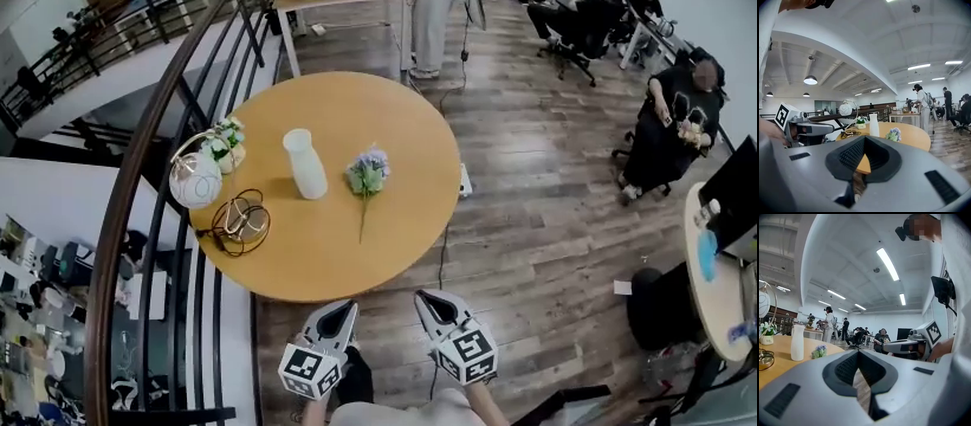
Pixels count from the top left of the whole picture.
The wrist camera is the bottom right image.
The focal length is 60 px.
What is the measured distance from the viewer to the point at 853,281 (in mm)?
2926

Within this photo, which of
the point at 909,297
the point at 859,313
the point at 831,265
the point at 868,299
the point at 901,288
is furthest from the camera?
the point at 859,313

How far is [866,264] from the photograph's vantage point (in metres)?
1.979

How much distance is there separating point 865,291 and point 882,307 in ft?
5.438

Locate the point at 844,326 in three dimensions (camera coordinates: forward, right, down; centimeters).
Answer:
(377.0, -131.1, 40.9)

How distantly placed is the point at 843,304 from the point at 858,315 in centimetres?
169.2

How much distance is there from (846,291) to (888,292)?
2.663m

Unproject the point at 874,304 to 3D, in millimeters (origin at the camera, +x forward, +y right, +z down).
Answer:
(5069, 776, -1307)

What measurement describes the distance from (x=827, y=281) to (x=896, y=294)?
160.58 inches

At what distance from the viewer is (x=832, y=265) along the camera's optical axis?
6.205ft

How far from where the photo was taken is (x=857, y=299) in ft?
15.693

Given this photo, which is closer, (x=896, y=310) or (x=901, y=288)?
(x=901, y=288)

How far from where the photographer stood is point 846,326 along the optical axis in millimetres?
3831

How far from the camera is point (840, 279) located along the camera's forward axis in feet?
9.019

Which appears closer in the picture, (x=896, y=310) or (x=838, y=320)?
(x=896, y=310)

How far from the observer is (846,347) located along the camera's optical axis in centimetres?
263.4

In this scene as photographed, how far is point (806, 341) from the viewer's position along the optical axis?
564mm
